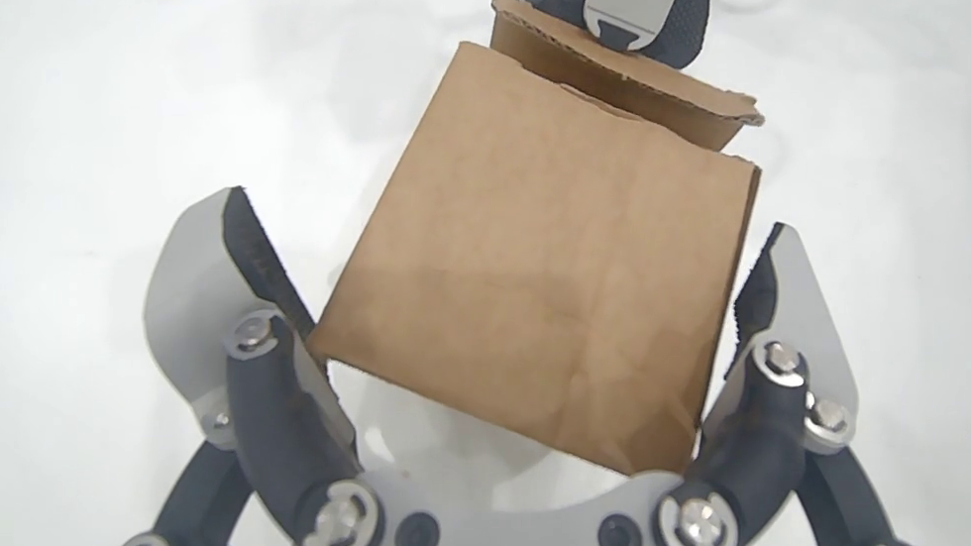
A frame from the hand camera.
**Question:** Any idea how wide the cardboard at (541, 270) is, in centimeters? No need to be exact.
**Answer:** ~8 centimeters.

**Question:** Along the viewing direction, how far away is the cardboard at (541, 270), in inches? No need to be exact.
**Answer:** ~4 inches.

